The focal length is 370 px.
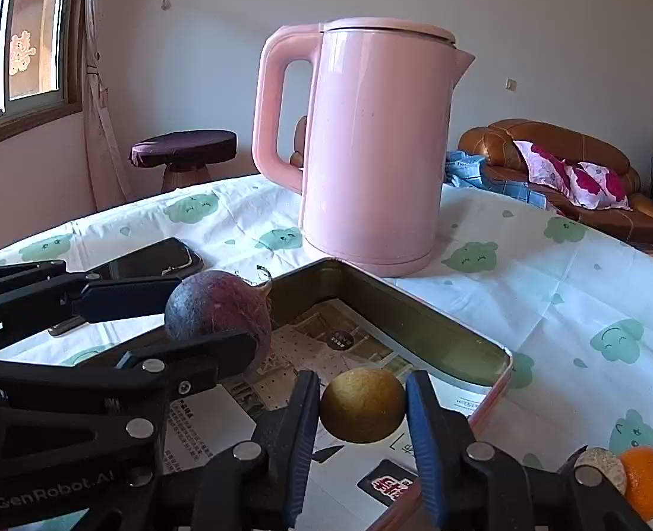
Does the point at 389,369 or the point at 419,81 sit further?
the point at 419,81

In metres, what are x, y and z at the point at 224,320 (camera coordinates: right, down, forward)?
(-0.041, 0.021, 0.141)

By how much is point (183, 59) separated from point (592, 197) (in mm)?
2860

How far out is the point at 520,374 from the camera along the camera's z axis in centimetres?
21.9

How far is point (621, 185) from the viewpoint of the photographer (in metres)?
2.216

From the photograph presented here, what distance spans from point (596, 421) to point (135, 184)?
2.508 meters

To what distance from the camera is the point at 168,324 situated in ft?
0.481

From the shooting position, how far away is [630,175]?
246.9 centimetres

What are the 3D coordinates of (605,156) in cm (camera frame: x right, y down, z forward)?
(239.1, -100.5, 239.8)

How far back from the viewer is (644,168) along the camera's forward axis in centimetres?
279.7

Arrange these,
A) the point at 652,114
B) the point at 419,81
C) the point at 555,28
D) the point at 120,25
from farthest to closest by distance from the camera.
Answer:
the point at 652,114
the point at 555,28
the point at 120,25
the point at 419,81

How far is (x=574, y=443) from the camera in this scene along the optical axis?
16.6 cm

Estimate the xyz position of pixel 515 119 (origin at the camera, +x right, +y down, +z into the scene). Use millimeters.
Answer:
(1461, -1186, 2445)

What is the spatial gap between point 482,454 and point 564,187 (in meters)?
2.499

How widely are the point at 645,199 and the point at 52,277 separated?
3.788 meters

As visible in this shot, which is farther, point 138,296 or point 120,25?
point 120,25

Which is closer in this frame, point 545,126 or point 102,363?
point 102,363

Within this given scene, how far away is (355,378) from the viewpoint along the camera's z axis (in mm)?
113

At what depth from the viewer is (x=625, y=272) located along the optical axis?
277 mm

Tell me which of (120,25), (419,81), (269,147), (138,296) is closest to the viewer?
(138,296)

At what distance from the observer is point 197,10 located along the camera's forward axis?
70.30 inches

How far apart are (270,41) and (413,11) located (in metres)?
2.372

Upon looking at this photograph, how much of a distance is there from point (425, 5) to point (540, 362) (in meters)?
2.617
